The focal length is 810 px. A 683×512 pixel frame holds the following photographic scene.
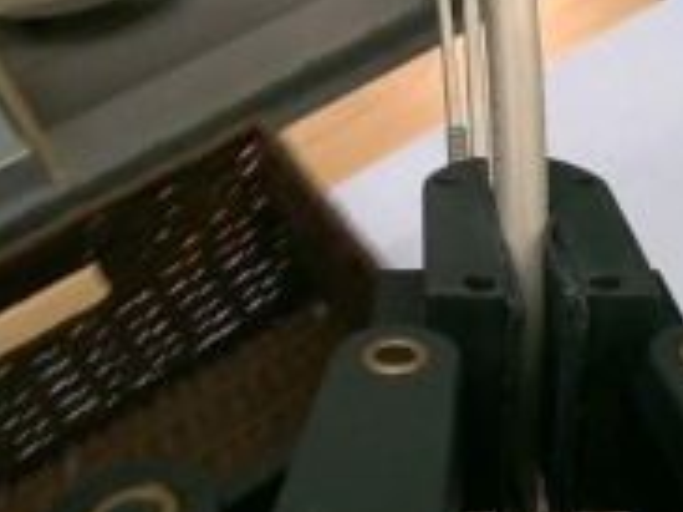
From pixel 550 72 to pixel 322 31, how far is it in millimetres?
1214

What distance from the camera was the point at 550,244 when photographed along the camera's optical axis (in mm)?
89

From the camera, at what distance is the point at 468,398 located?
8.1cm

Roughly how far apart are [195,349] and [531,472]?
1.139 feet

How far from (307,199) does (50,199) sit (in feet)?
4.156

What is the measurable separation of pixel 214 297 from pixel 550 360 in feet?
1.104

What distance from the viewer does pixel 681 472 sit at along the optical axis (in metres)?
0.064

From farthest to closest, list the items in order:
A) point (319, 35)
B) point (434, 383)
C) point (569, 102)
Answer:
point (319, 35), point (569, 102), point (434, 383)

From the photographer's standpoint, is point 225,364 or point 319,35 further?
point 319,35

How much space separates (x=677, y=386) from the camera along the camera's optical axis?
6.7 cm

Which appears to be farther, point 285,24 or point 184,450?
point 285,24

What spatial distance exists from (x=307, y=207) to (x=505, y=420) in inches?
10.53

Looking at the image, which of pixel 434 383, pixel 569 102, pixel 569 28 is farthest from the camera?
pixel 569 28

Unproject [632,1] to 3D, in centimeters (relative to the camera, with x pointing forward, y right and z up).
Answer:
(58.4, 22.2, 19.3)

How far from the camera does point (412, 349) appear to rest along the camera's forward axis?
7.4 cm

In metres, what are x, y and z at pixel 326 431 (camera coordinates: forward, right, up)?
(0.064, -0.001, -0.013)

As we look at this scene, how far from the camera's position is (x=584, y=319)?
7.7 cm

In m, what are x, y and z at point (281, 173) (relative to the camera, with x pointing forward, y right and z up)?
(0.358, -0.025, 0.036)

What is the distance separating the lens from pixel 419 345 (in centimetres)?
7.4

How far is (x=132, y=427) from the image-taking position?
16.25 inches

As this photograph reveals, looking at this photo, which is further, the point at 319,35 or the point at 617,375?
the point at 319,35

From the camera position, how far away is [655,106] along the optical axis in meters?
0.484

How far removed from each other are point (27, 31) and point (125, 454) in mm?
1747
